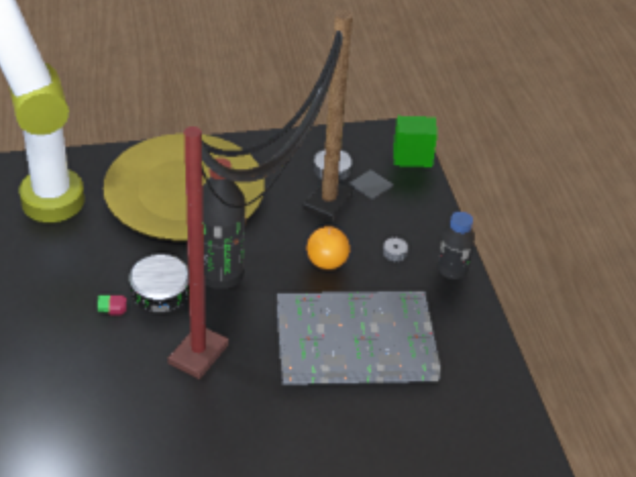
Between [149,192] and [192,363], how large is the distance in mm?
361

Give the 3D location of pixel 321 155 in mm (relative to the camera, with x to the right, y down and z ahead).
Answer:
(5, -131, 1798)

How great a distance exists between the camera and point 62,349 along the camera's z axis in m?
1.504

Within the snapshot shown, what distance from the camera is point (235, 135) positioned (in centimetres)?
185.5

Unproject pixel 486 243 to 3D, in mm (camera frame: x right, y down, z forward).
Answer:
(401, 12, 2737)

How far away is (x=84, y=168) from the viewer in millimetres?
1776

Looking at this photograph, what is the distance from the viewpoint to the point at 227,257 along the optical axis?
1562 millimetres

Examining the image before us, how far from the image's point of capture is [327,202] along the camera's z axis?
5.658ft

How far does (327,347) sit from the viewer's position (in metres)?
1.504

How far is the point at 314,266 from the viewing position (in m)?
1.646

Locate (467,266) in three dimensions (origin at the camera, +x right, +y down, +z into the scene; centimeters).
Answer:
(21.4, 3.9, 163.7)

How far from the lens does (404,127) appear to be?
1.785 meters

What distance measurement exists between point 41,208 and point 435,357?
620 millimetres

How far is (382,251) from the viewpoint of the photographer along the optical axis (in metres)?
1.675
